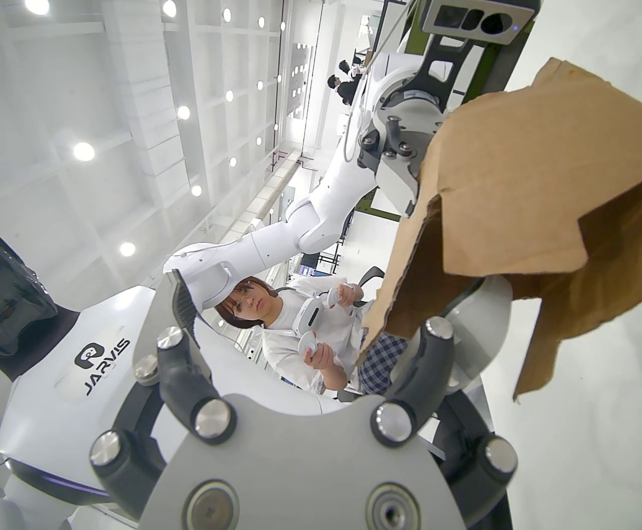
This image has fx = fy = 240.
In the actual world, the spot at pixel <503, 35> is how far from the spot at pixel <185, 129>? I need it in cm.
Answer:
540.2cm
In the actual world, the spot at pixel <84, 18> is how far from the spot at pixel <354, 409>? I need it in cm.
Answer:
495.2cm
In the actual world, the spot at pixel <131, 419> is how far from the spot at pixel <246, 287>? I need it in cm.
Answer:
84.2cm
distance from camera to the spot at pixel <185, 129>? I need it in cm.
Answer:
439.0cm
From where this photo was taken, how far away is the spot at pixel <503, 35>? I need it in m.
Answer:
0.136m
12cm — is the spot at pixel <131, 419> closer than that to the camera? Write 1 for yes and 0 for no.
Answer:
1
